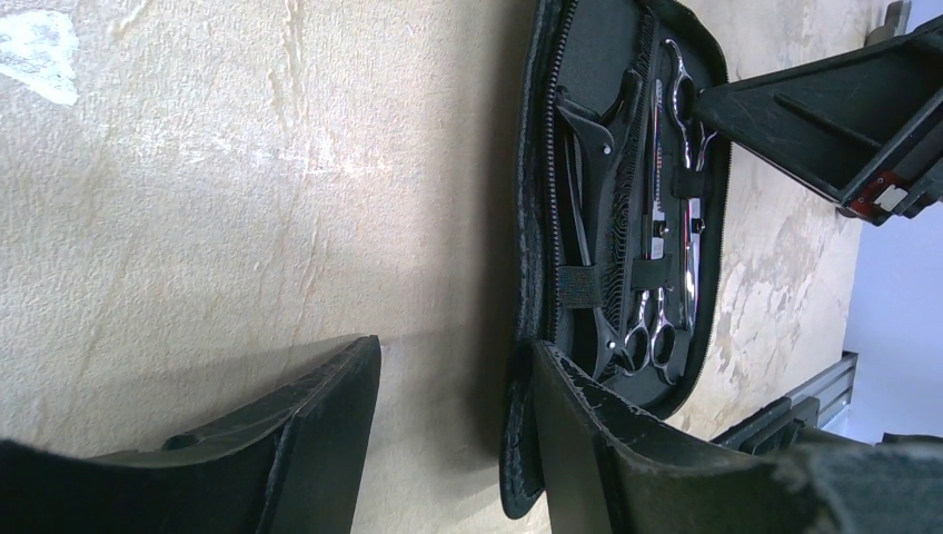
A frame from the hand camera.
By how much, and which way, is the thin black clip at (x=579, y=146) off to the side of the gripper? Roughly is fine. 2 inches right
Compute the distance along the gripper's forward axis from the finger tips to the thin black clip at (x=579, y=146). Roughly is fine. approximately 3 inches
